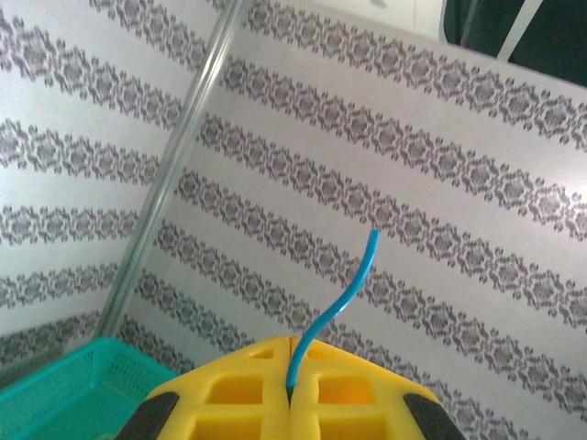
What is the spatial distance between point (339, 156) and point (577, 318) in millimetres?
497

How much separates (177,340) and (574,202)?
2.777 feet

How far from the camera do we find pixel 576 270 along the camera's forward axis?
597mm

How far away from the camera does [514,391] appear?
63.3 cm

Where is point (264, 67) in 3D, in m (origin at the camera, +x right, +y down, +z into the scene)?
(-0.048, -0.330, 0.763)

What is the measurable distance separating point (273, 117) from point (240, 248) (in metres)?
0.29

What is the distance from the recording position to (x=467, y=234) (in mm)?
648

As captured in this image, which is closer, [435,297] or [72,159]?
[72,159]

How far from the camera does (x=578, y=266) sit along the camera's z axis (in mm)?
596

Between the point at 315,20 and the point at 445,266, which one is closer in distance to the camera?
the point at 445,266

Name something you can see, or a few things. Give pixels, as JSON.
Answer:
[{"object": "blue cord", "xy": [334, 306]}]

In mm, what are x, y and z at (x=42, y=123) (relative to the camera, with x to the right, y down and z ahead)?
(-377, -154, 549)

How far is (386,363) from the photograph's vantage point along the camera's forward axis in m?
0.70

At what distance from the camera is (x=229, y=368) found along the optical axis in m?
0.07

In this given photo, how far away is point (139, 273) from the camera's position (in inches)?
34.75

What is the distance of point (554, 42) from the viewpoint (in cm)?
237.9

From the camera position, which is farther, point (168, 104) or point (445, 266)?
point (168, 104)

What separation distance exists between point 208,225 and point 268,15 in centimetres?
46.9
